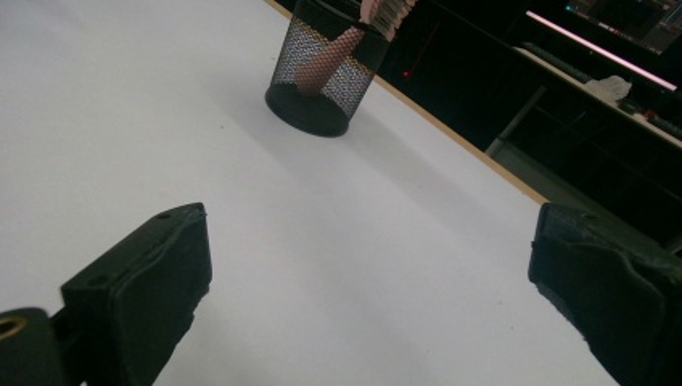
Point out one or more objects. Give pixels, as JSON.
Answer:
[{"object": "mesh", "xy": [325, 60]}]

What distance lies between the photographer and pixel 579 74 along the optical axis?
50.25 inches

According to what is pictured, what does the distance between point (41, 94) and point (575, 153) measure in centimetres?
181.3

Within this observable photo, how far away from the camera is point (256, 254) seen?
0.603 feet

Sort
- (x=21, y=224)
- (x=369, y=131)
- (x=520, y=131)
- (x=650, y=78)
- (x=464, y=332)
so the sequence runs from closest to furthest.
(x=21, y=224), (x=464, y=332), (x=369, y=131), (x=650, y=78), (x=520, y=131)

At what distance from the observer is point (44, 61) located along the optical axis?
8.99 inches

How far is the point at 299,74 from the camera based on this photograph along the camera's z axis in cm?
28.2

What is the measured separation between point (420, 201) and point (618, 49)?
150.6cm

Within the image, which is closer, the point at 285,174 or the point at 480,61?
the point at 285,174

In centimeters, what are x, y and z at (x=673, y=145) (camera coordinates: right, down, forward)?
(85.3, -12.2, 89.1)

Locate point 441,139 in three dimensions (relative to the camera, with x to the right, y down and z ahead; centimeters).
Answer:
(12.6, -6.7, 43.5)

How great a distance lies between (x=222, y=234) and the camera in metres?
0.18

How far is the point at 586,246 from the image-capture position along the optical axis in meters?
0.07

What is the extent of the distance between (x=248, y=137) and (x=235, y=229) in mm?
94

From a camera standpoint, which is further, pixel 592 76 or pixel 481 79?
pixel 481 79

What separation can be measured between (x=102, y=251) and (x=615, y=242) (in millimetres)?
178

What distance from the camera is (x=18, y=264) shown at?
0.440 feet

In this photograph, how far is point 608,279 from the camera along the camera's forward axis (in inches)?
2.61
